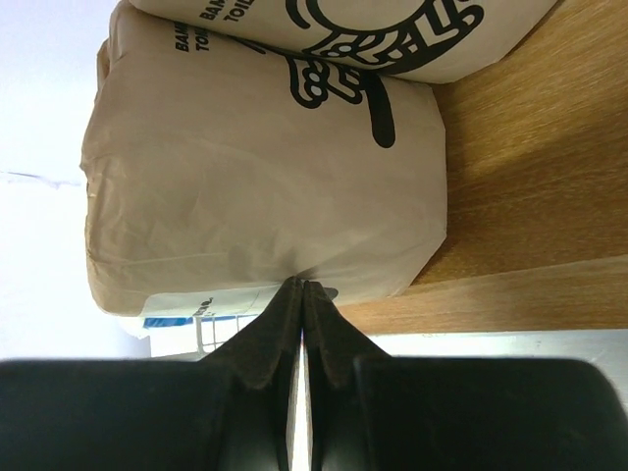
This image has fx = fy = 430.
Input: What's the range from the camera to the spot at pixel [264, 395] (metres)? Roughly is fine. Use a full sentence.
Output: From the viewpoint of this photo, the spot at pixel [264, 395] is 0.04 metres away.
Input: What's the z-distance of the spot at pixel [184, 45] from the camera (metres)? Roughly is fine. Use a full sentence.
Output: The distance from the camera to the spot at pixel [184, 45] is 0.11 metres.
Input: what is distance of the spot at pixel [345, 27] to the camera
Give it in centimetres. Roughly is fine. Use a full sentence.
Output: Along the camera's viewing axis, the spot at pixel [345, 27] is 11 centimetres out.
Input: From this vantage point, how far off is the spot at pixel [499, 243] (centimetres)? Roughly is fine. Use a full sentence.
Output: Looking through the camera, the spot at pixel [499, 243] is about 14 centimetres away.
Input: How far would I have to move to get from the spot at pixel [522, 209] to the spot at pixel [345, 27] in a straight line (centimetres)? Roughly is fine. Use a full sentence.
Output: The direct distance between the spot at pixel [522, 209] and the spot at pixel [345, 27] works out to 8 centimetres.
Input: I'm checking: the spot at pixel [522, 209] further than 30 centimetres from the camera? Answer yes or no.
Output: No
